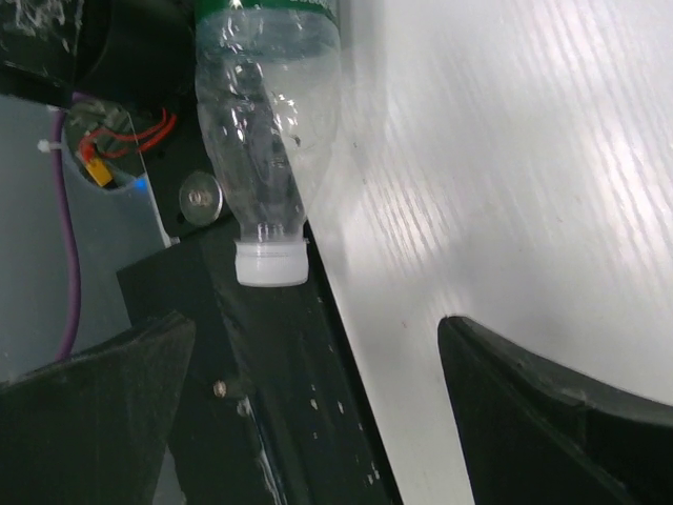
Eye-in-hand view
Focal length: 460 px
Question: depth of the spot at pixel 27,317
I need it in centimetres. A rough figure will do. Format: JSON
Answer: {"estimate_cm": 33}

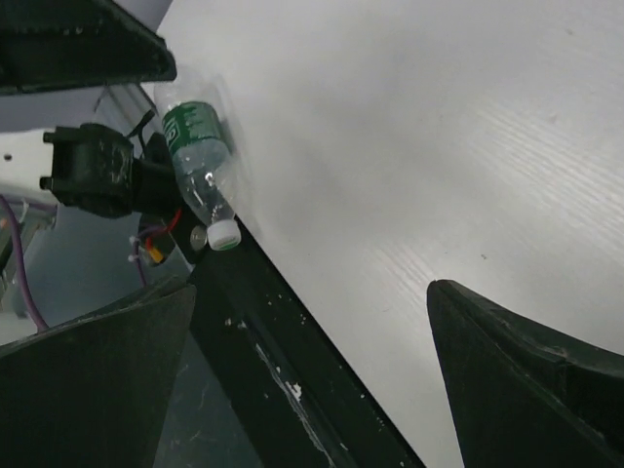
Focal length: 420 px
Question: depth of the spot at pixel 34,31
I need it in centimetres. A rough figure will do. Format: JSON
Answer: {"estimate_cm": 18}

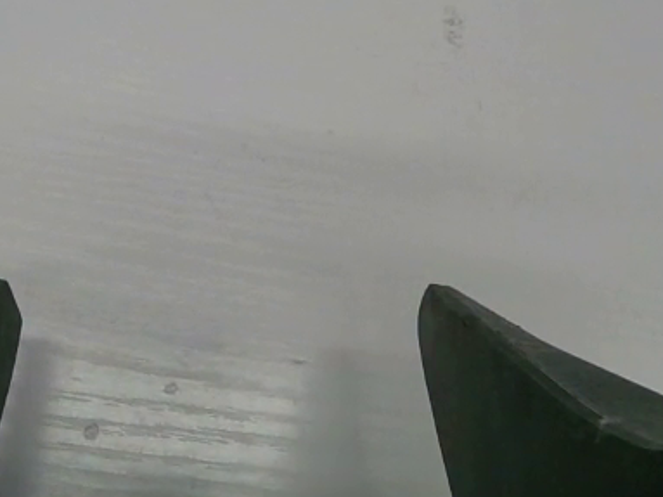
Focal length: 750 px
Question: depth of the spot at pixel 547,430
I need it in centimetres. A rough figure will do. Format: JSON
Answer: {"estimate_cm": 9}

